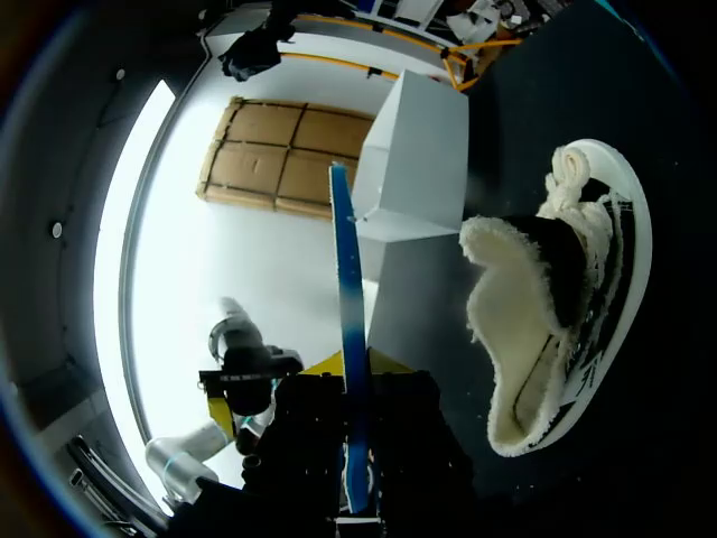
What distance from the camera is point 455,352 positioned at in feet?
0.990

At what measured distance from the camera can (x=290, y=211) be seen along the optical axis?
1408 millimetres

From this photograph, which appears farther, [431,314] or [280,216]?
[280,216]

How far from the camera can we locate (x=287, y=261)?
1471mm

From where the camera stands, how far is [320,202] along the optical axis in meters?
1.392

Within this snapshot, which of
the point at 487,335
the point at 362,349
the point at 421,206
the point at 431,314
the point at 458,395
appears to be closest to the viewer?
the point at 362,349

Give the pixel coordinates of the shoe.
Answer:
(550, 303)

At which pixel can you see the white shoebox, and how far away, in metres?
(415, 157), 0.329 metres

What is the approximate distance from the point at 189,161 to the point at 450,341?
1938 mm

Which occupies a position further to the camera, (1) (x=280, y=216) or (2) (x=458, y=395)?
(1) (x=280, y=216)

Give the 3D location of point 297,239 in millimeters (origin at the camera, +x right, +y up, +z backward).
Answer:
(-395, 174, -1478)

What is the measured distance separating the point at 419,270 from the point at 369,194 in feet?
1.006

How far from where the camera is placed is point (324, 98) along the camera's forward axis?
1.475 meters

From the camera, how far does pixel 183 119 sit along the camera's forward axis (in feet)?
4.205

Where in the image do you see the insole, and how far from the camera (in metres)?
(348, 291), 0.082 metres

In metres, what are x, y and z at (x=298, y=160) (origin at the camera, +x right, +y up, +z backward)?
(-0.385, 0.669, -1.368)

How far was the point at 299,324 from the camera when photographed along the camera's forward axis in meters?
1.498

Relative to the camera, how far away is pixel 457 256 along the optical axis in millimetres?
349

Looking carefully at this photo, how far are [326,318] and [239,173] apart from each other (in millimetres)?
1119

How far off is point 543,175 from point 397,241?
466mm
